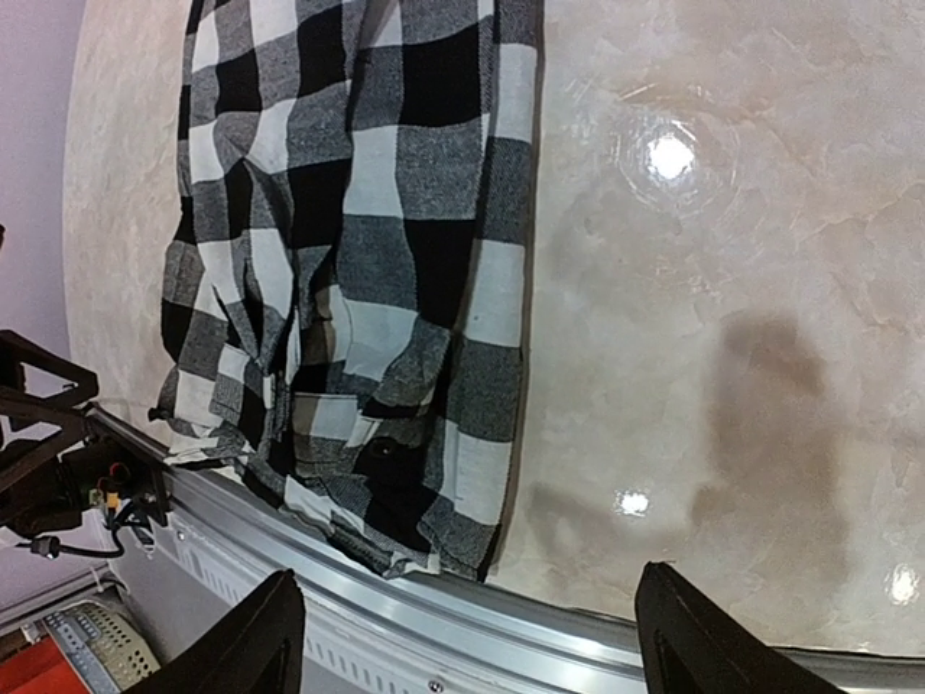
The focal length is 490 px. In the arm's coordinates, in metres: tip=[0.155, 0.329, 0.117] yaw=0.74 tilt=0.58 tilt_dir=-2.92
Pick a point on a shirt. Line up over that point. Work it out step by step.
Shirt: at (341, 311)
Spot straight below the gripper: (604, 440)
Gap right in the image: about -0.113 m
Gap up in the image: about 0.049 m
Image right, in the arm's axes = (cos(yaw), sin(yaw)) = (cos(0.74), sin(0.74)) = (0.738, 0.674)
Image up, in the arm's axes = (-sin(yaw), cos(yaw)) = (-0.674, 0.738)
Move = gap right * image right + gap up * image up = -0.113 * (0.738, 0.674) + 0.049 * (-0.674, 0.738) = (-0.116, -0.040) m
Goal = tip + move = (0.155, 0.329) + (-0.116, -0.040) = (0.039, 0.289) m
Distance to move = sqrt((-0.116)^2 + (-0.040)^2) = 0.123 m
Lined up before moving (within 0.02 m)? 0.123 >= 0.02, so no
